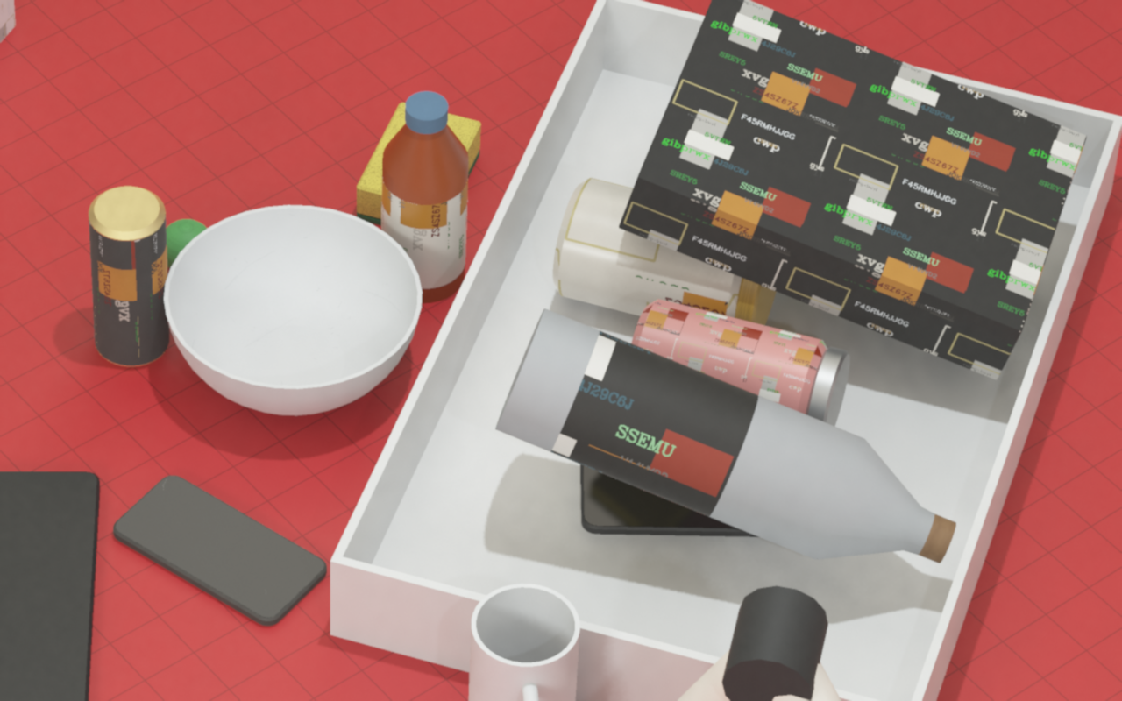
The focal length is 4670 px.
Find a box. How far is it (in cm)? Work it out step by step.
Position in the image: (855, 184)
Edge pixels: (666, 107), (1045, 259)
Span in pixels = √((1045 − 666)² + (259 − 107)²) = 408 px
Real span ≈ 28.5 cm
Distance from the camera = focal length × real span / span in pixels = 4670 × 28.5 / 408 = 326.2 cm
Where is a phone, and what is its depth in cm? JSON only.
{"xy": [220, 550], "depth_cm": 317.4}
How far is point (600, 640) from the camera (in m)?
3.053
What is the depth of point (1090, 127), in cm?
341.8
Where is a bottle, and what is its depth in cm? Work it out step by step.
Position in the image: (712, 447)
Edge pixels: (518, 368), (949, 543)
Span in pixels = √((949 − 518)² + (543 − 368)²) = 465 px
Real span ≈ 31.4 cm
Distance from the camera = focal length × real span / span in pixels = 4670 × 31.4 / 465 = 315.4 cm
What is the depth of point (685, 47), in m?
3.489
